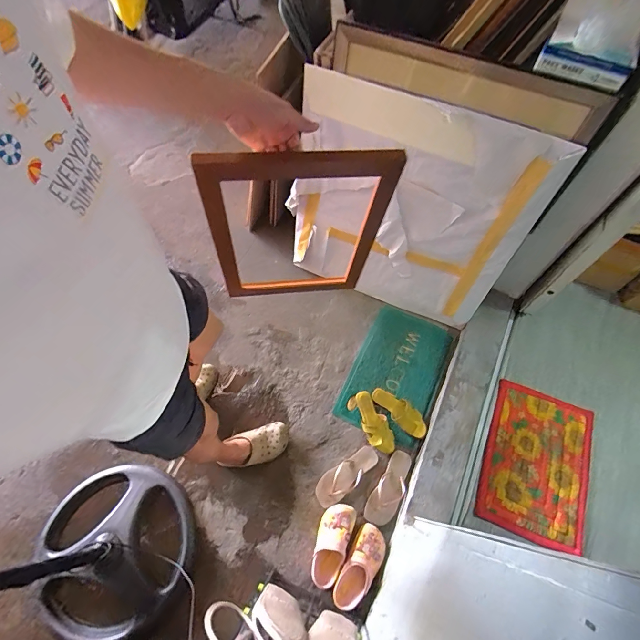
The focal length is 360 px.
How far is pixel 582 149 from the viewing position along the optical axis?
33.93 inches

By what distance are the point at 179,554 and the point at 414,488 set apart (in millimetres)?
751

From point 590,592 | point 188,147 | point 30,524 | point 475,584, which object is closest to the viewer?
point 590,592

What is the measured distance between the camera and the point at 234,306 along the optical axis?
1.55 metres

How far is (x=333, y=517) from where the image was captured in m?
1.12

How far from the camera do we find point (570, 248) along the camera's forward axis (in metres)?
1.19

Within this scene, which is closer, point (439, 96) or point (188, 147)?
point (439, 96)

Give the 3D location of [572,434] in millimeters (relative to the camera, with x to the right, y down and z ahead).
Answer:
(887, 404, 1267)

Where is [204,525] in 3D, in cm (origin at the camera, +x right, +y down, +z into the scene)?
(-36.8, 65.8, 115.1)

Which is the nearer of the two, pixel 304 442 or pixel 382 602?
pixel 382 602

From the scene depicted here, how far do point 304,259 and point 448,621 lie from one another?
1.20m

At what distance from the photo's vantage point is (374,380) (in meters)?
1.35

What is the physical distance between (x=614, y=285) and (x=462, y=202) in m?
0.95

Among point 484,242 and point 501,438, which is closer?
point 484,242

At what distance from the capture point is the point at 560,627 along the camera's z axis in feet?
1.20

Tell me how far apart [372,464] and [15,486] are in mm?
1203

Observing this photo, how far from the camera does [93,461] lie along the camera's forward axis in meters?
1.23

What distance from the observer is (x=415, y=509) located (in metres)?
1.10

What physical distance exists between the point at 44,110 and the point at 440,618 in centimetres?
90.2

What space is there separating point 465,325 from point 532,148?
67.7 centimetres

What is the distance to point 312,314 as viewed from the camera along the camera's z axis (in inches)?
59.26

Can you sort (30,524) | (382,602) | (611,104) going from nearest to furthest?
(611,104)
(382,602)
(30,524)

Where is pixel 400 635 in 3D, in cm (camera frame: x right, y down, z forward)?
(17.5, 68.2, 77.8)
